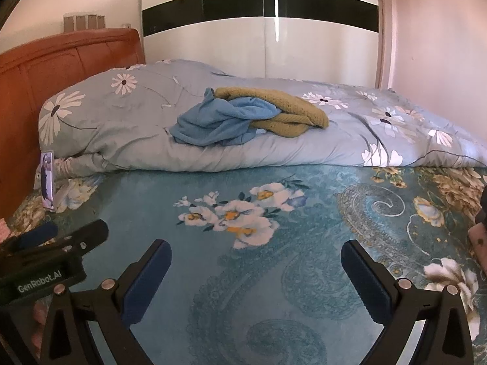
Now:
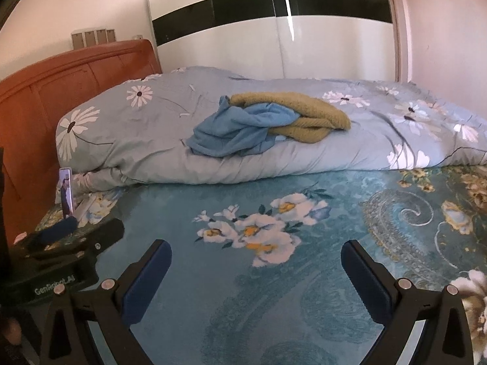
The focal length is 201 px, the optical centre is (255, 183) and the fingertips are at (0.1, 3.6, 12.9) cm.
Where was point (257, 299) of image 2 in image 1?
[239, 278]
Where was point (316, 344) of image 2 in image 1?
[299, 321]
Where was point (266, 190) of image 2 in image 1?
[246, 179]
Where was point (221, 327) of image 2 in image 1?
[205, 306]
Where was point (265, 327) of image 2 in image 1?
[249, 305]
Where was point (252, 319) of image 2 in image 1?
[235, 297]
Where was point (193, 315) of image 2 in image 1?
[176, 295]
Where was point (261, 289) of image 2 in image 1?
[243, 268]
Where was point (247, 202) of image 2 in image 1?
[227, 189]
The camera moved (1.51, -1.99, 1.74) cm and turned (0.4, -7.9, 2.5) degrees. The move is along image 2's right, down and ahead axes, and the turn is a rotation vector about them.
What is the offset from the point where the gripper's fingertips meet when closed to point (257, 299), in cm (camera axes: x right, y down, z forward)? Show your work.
In image 1: (239, 278)
Lens distortion: too large to triangulate
Depth ≈ 22.0 cm
Right of the camera ≈ 0.2 cm
Down from the camera ≈ 14.4 cm
From the fingertips = (right, down, depth) - fingertips = (0.2, 14.4, 22.0) - (0.1, 3.6, 12.9) = (0.1, 10.8, 9.1) cm
Between the fingers? no
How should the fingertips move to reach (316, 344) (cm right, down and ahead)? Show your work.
In image 1: (299, 321)
Lens distortion: too large to triangulate
Depth ≈ 15.7 cm
Right of the camera ≈ 6.6 cm
Down from the camera ≈ 17.4 cm
From the fingertips = (right, down, depth) - fingertips = (6.6, 17.4, 15.7) - (0.1, 3.6, 12.9) = (6.5, 13.8, 2.8) cm
Between the fingers? no
